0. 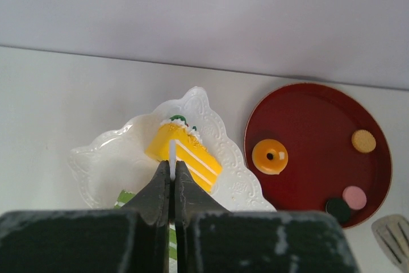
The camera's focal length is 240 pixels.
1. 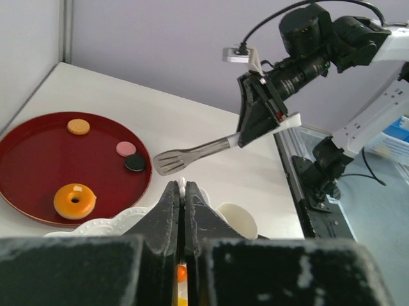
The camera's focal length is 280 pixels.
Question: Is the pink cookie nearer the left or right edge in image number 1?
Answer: left

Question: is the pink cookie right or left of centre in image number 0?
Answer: right

